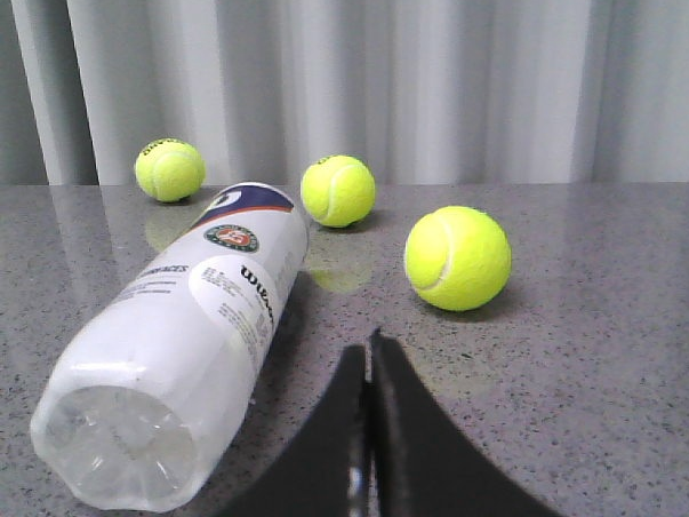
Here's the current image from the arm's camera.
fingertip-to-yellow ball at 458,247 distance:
22.4 centimetres
